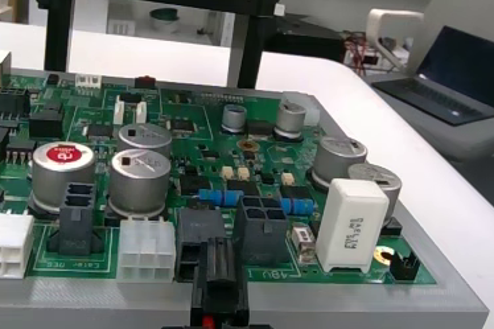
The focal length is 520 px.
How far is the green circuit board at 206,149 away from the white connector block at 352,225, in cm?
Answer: 8.3 centimeters
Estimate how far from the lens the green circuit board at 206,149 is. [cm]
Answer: 21.3 centimeters
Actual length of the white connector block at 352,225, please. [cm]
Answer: 2.5 centimeters
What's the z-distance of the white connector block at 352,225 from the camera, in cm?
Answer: 14.3 centimeters
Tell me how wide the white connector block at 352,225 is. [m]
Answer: 0.016 meters
